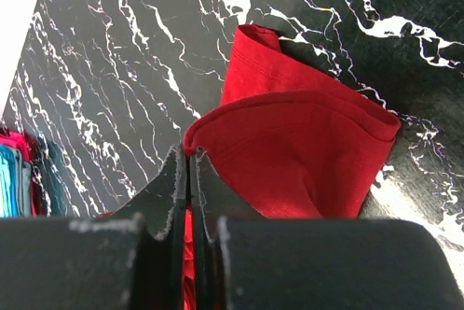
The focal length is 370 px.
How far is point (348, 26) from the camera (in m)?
0.282
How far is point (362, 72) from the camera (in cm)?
28.0
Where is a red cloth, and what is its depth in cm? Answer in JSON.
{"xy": [293, 139], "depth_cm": 23.4}
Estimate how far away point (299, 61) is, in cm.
31.5
